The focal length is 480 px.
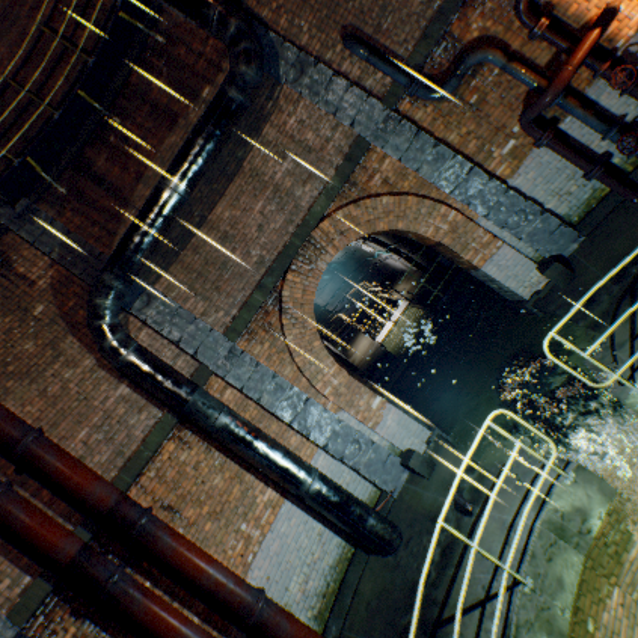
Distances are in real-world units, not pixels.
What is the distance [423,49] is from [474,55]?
0.91 meters

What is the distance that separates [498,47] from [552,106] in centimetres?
134

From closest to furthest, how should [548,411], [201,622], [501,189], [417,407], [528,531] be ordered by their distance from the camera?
[528,531]
[201,622]
[548,411]
[501,189]
[417,407]

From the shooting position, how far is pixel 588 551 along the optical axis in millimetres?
7034

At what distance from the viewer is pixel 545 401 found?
335 inches

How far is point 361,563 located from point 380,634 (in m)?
1.26

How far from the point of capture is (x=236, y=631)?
25.2ft

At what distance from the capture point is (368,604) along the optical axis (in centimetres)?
839

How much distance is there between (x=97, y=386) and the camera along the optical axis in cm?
858

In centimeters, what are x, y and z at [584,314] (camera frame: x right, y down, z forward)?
(432, -11, 847)

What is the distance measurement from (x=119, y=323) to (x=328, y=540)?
5475 millimetres

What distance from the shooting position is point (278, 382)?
9.49m

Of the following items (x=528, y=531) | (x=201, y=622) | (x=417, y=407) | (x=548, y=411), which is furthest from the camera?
(x=417, y=407)

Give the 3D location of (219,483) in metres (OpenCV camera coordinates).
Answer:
(-1.84, 2.93, 8.72)

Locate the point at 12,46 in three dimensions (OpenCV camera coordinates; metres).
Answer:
(-6.35, -5.65, 9.09)

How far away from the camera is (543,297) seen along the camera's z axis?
31.6 feet

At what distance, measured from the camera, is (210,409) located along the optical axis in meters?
8.54

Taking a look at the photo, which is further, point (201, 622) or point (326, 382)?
point (326, 382)

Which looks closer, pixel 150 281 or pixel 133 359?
pixel 133 359

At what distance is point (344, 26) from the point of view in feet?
28.2

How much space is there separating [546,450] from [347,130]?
6.55 meters

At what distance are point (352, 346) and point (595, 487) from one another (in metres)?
15.6

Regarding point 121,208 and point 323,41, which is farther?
point 121,208
